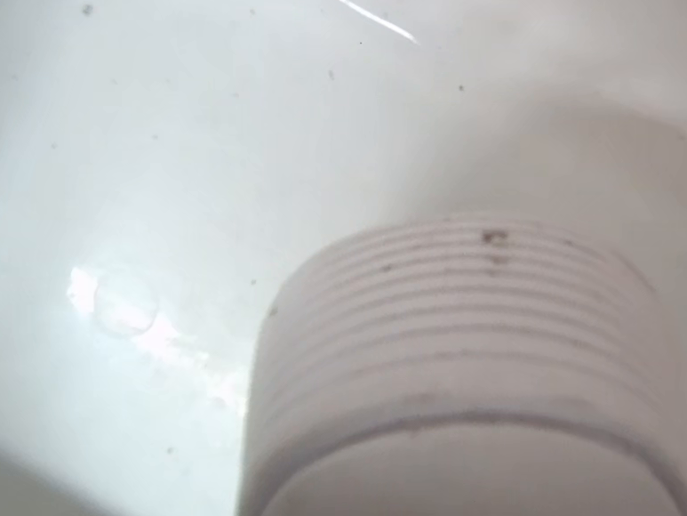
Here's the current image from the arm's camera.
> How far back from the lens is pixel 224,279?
Seen from the camera, pixel 224,279 lies at a depth of 0.115 m.
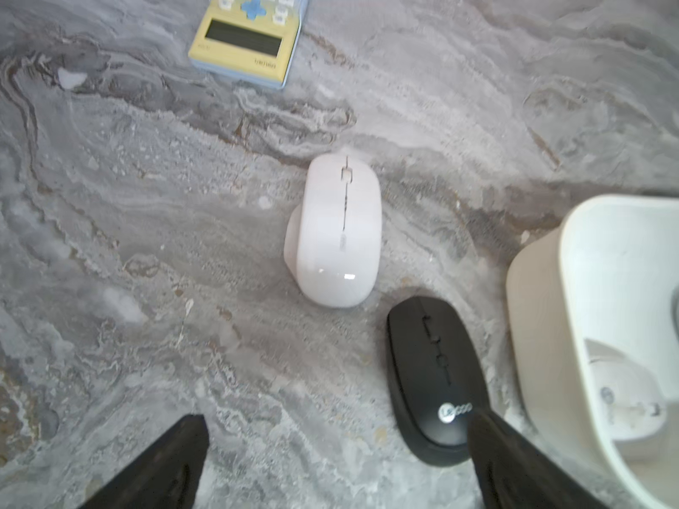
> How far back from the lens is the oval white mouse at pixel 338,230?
Seen from the camera, the oval white mouse at pixel 338,230 lies at a depth of 0.186 m.
